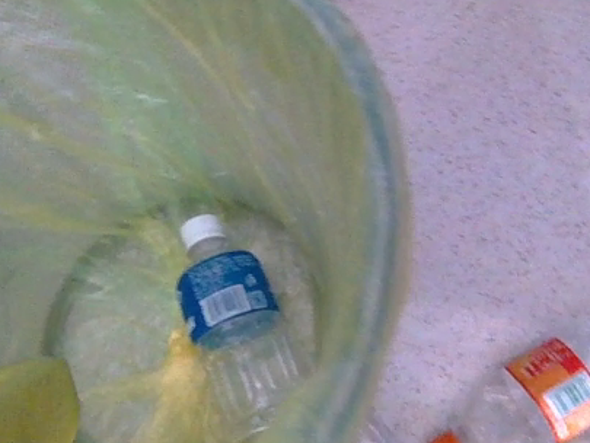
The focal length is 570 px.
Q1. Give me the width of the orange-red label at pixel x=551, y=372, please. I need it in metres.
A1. Somewhere near 0.04 m.

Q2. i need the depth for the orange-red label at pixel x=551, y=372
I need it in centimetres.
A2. Roughly 37 cm from the viewpoint.

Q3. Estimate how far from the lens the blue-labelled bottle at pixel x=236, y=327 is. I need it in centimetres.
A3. 38 cm, roughly.

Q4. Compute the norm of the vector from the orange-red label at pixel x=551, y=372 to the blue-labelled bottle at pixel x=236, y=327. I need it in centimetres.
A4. Somewhere around 21 cm.

